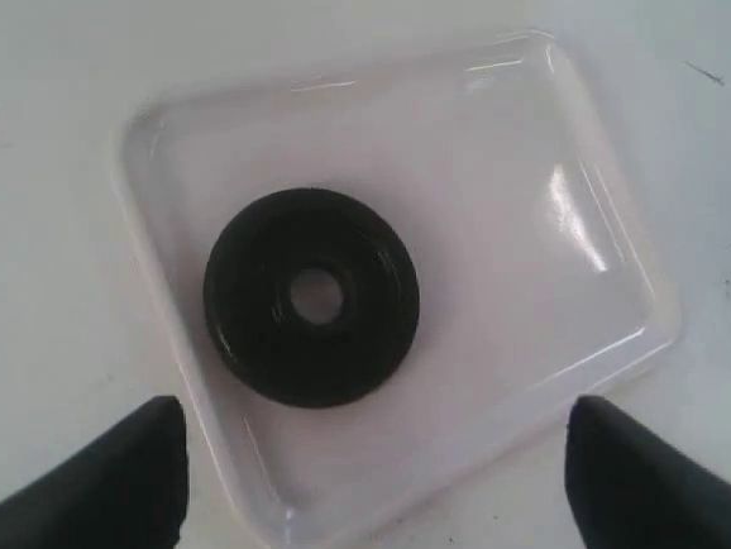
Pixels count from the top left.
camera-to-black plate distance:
28.7 cm.
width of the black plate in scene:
10.3 cm.
